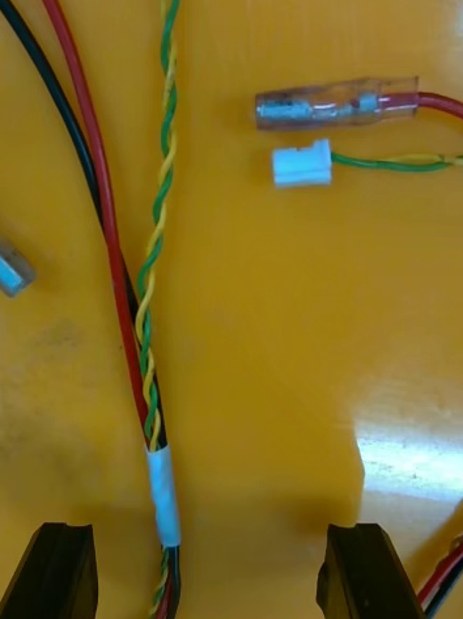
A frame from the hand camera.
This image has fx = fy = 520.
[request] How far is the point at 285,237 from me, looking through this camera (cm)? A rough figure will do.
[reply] Roughly 8 centimeters from the viewpoint.
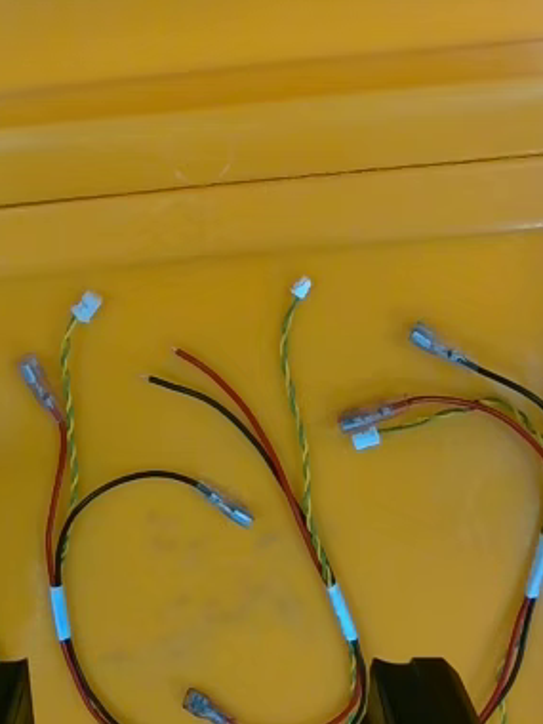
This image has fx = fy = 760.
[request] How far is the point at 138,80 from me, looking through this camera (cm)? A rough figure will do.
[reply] Roughly 20 centimeters from the viewpoint.
